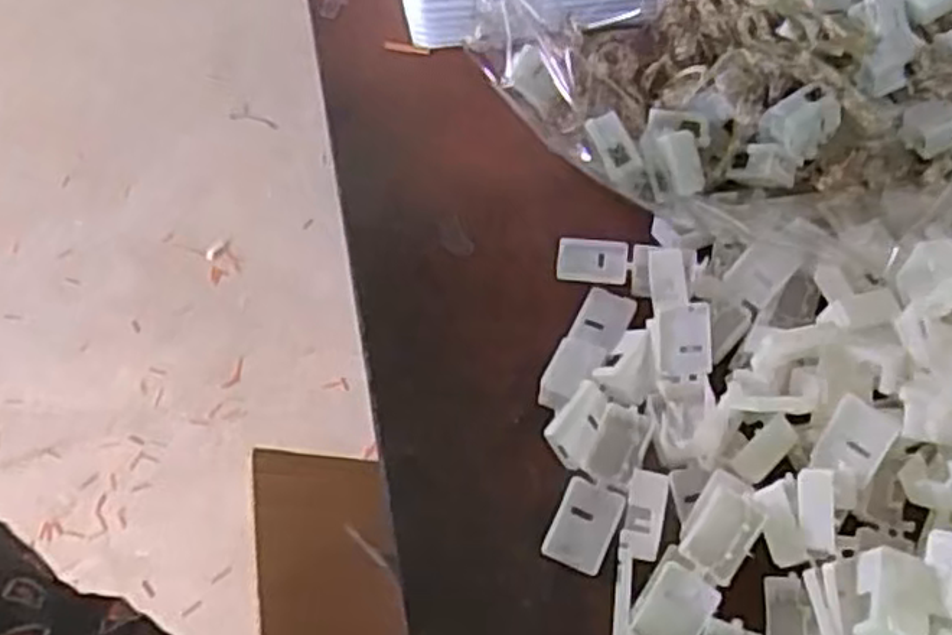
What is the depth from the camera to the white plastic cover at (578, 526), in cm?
30.7
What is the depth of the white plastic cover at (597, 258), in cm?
37.0
